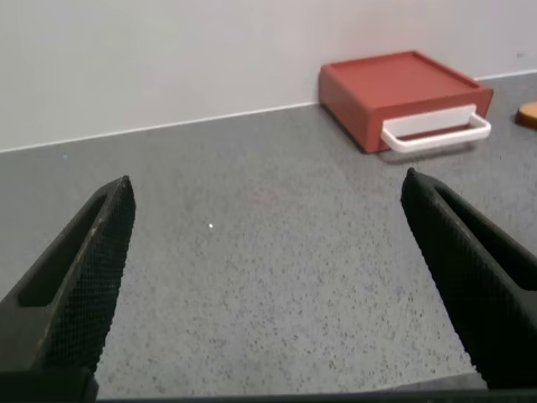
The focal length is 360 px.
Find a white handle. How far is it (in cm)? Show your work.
Pixel: (403, 127)
Endpoints: (383, 138), (485, 120)
Apparent size = √((485 - 383)² + (138 - 120)²) = 104 px
Actual size ≈ 15.6 cm
Depth = focal length · actual size / apparent size = 360 · 15.6 / 104 = 54.0 cm
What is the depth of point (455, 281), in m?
0.091
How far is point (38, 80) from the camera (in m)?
0.658
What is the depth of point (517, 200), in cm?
45.8
